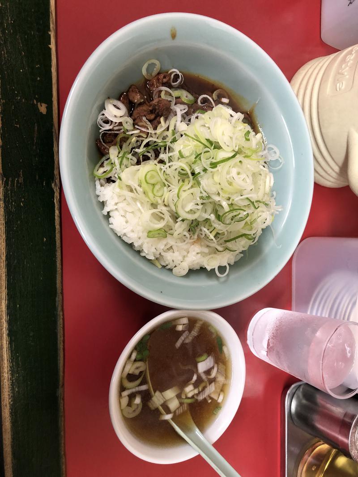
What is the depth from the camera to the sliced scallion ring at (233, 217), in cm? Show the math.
Edges: (218, 219), (248, 213)
True size across the line of sight ≈ 2.2 cm
Size in the image = √((248 - 218)² + (219 - 213)²) = 31 px
Focal length ≈ 390 px
Distance from the camera = focal length × true size / size in the image = 390 × 2.2 / 31 = 27.7 cm
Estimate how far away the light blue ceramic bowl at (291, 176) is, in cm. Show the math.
Edges: (189, 12), (189, 310)
True size across the line of sight ≈ 21.5 cm
Size in the image = 310 - 12 = 298 px
Distance from the camera = focal length × true size / size in the image = 390 × 21.5 / 298 = 28.1 cm
